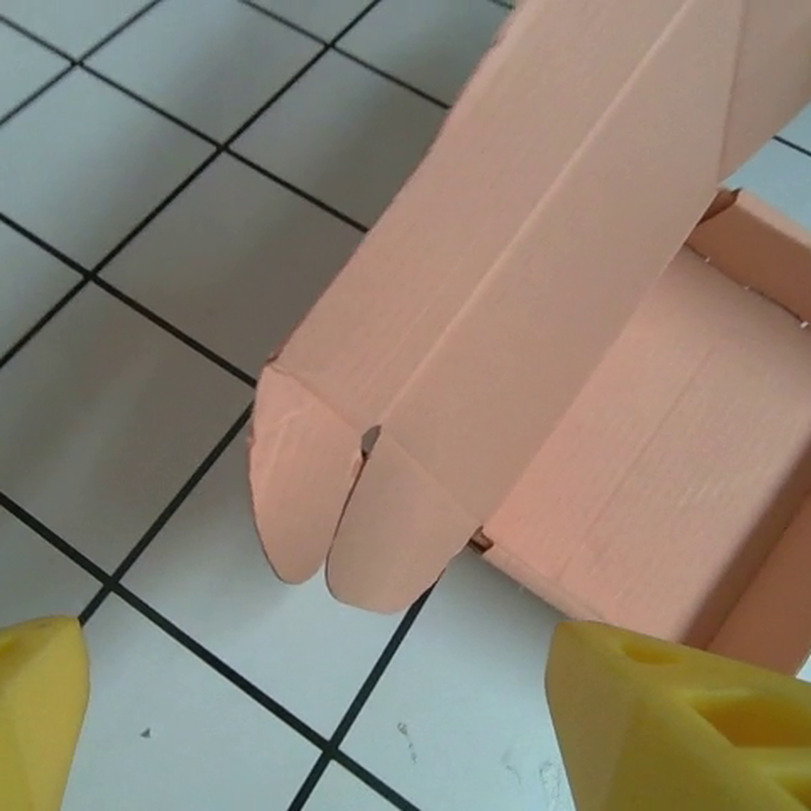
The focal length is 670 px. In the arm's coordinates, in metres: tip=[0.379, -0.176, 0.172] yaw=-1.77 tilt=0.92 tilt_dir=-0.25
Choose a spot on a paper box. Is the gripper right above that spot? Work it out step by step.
Paper box: pixel (497, 316)
Spot straight below the gripper: (285, 706)
Gap right in the image ≈ 0.041 m
Gap up in the image ≈ 0.070 m
Image right, in the arm's axes = (cos(yaw), sin(yaw)) = (cos(-1.77), sin(-1.77)) = (-0.198, -0.980)
Image up, in the arm's axes = (-sin(yaw), cos(yaw)) = (0.980, -0.198)
Move = gap right * image right + gap up * image up = 0.041 * (-0.198, -0.980) + 0.070 * (0.980, -0.198) = (0.060, -0.054) m
New position = tip + move = (0.379, -0.176) + (0.060, -0.054) = (0.439, -0.230) m
Length of the move = sqrt(0.060^2 + (-0.054)^2) = 0.081 m
Lined up (within 0.02 m)? 0.081 >= 0.02, so no
